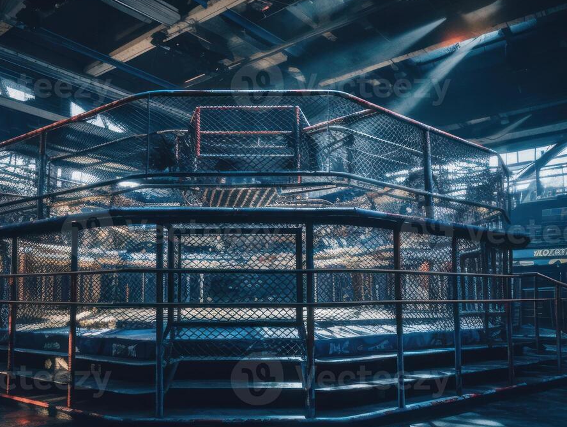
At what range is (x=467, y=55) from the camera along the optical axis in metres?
13.1

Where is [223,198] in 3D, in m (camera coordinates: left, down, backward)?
(0.98, -0.22, -6.45)

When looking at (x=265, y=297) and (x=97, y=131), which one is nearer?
(x=265, y=297)

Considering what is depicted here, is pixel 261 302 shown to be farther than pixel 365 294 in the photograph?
No

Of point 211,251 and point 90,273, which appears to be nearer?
point 90,273

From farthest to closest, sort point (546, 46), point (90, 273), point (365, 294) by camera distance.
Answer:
point (546, 46)
point (365, 294)
point (90, 273)

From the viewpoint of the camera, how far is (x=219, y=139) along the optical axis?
23.3 ft

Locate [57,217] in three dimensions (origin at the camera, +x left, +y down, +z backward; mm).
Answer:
(2728, 58, -4609)

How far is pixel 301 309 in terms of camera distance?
4500 mm

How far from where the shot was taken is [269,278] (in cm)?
487

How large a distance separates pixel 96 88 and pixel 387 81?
9.56 metres

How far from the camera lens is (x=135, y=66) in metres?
13.1

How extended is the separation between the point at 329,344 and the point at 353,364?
329 millimetres

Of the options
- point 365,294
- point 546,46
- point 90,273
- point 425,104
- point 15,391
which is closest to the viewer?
point 90,273

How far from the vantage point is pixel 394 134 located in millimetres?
7572

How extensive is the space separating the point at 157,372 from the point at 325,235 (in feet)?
12.1

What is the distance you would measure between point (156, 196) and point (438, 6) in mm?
8105

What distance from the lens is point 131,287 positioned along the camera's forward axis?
7136 millimetres

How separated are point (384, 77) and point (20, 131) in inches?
509

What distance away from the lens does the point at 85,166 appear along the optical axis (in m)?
6.16

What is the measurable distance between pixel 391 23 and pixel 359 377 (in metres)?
9.87

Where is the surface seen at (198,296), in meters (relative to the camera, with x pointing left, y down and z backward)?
(1.30, 1.27, -5.88)

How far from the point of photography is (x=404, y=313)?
673 cm
